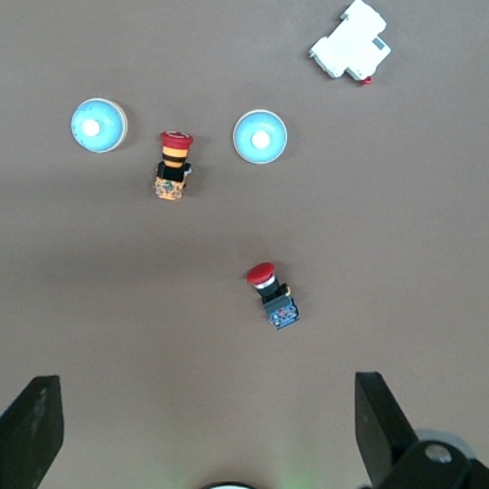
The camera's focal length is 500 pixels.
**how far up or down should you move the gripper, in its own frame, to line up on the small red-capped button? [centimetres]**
up by 5.1

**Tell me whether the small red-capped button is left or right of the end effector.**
left

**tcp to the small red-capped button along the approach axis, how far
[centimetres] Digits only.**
43.1

